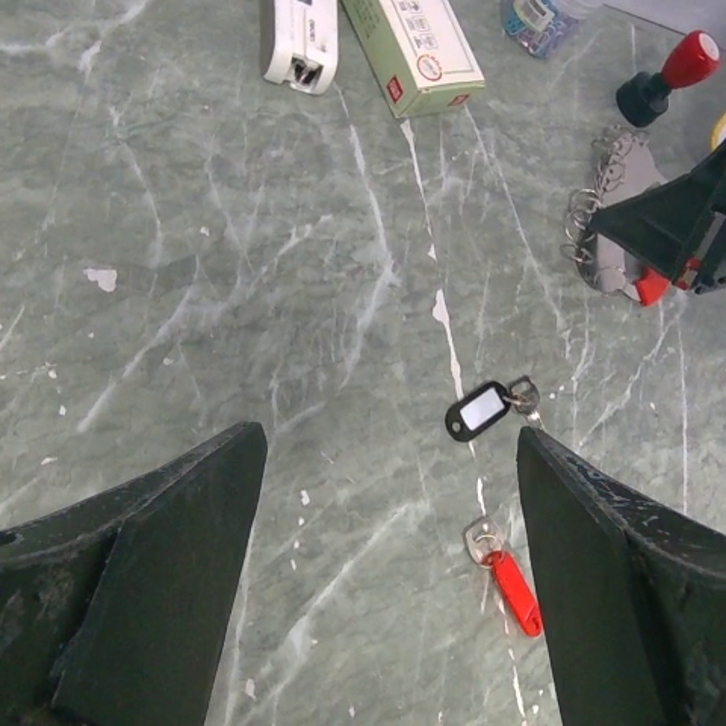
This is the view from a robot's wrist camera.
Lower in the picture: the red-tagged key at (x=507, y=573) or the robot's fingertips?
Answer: The red-tagged key at (x=507, y=573)
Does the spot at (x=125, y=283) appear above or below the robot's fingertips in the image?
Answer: Above
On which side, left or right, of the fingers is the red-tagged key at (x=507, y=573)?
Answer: Right
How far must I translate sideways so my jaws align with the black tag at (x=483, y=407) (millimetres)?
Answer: Right by 38 mm
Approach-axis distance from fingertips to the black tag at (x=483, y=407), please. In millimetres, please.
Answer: Approximately 122 mm
